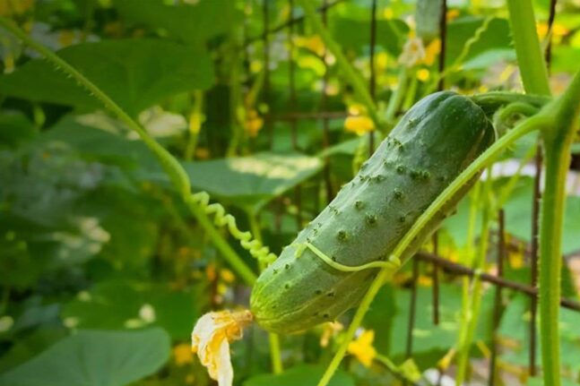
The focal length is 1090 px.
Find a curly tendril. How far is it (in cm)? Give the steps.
Position in the image: (342, 268)
Edges: (295, 253), (401, 265)
Span in the image = sqrt((401 - 295)**2 + (265 - 253)**2) = 107 px
True span ~ 3.5 cm
Distance from the camera = focal length * true span / span in the image = 1090 * 3.5 / 107 = 35.7 cm
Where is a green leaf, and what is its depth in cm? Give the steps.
Position in the image: (252, 175)
Edges: (191, 181), (320, 168)
Span in the image = sqrt((320 - 191)**2 + (181 - 168)**2) = 130 px
True span ~ 7.0 cm
Distance from the camera = focal length * true span / span in the image = 1090 * 7.0 / 130 = 58.7 cm
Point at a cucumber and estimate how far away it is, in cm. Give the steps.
Position in the image: (373, 215)
Edges: (265, 328), (475, 104)
Span in the image = sqrt((475 - 265)**2 + (328 - 104)**2) = 307 px
True span ~ 10.4 cm
Distance from the camera = focal length * true span / span in the image = 1090 * 10.4 / 307 = 36.9 cm
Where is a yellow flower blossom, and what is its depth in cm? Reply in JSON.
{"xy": [219, 347], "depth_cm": 35.6}
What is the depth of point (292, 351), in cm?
76.9
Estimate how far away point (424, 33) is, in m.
0.50
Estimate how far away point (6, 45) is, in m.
0.61
